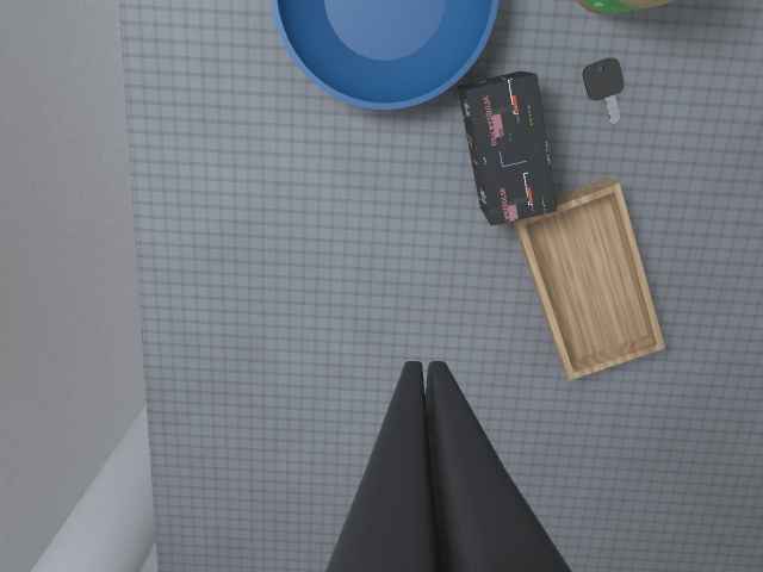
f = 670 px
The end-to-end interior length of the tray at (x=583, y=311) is 11.7cm.
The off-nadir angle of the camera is 19°.
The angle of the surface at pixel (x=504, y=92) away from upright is 90°.
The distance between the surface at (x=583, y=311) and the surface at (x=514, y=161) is 14.1cm.
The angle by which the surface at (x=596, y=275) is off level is 0°.
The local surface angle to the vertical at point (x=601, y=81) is 90°.
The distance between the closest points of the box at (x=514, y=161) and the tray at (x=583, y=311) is 0.6cm.
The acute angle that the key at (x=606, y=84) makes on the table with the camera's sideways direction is 69°.
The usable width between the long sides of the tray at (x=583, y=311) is 6.1cm.
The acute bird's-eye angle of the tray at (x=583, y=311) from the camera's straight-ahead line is 23°.
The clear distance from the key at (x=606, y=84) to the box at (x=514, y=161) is 3.9cm.
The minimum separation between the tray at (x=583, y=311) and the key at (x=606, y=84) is 3.5cm.
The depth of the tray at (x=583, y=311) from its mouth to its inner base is 1.8cm.
